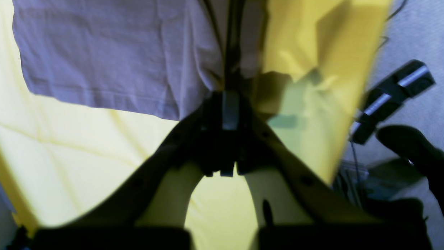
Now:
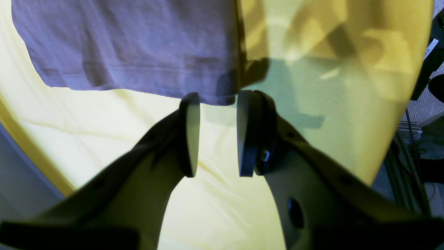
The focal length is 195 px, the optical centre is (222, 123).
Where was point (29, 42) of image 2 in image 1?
[24, 51]
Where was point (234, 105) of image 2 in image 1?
hidden
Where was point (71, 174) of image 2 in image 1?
[27, 184]
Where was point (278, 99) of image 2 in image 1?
hidden
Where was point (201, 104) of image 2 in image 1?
hidden
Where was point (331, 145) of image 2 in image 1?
hidden
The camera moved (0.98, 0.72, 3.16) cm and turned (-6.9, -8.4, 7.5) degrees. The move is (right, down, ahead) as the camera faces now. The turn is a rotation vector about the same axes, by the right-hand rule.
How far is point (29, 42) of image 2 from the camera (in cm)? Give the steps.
In image 1: (24, 51)
Lens distortion: too large to triangulate
Depth ≈ 22.4 cm
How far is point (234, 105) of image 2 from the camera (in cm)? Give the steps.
In image 1: hidden, so can't triangulate
Depth ≈ 16.9 cm
